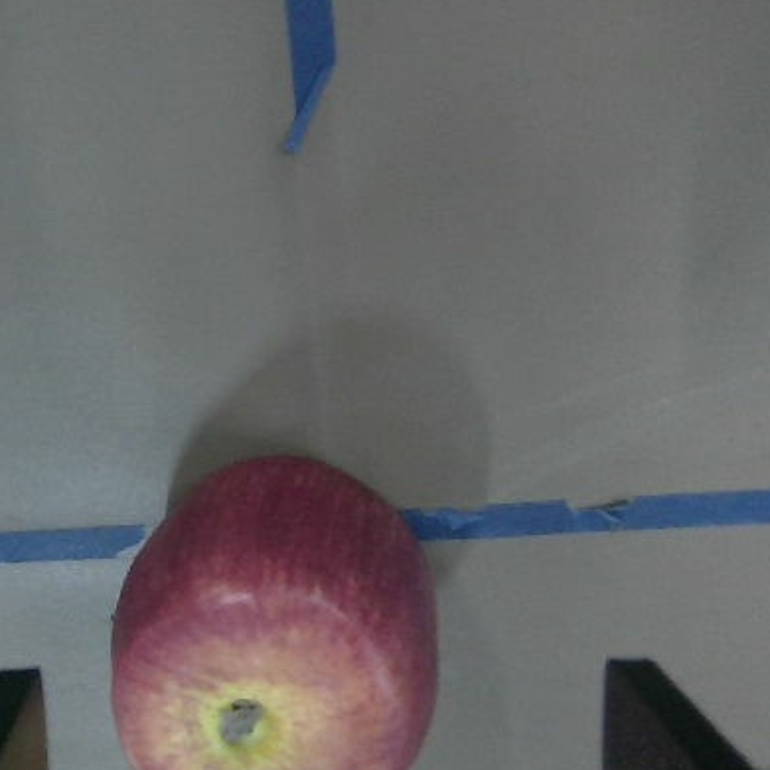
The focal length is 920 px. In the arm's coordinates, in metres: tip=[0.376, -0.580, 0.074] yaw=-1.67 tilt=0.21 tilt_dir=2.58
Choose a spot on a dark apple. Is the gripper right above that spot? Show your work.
Dark apple: at (275, 640)
Where the gripper would land: (321, 616)
Offset right in the image ≈ -0.009 m
Offset up in the image ≈ -0.005 m
Image right, in the arm's axes = (cos(yaw), sin(yaw)) = (cos(-1.67), sin(-1.67)) = (-0.099, -0.995)
Image up, in the arm's axes = (-sin(yaw), cos(yaw)) = (0.995, -0.099)
Move = offset right × image right + offset up × image up = -0.009 × (-0.099, -0.995) + (-0.005) × (0.995, -0.099) = (-0.004, 0.009) m
New position = tip + move = (0.376, -0.580) + (-0.004, 0.009) = (0.372, -0.571) m
Length of the move = √((-0.004)² + 0.009²) = 0.010 m
Lined up (within 0.02 m)? 0.010 < 0.02, so yes
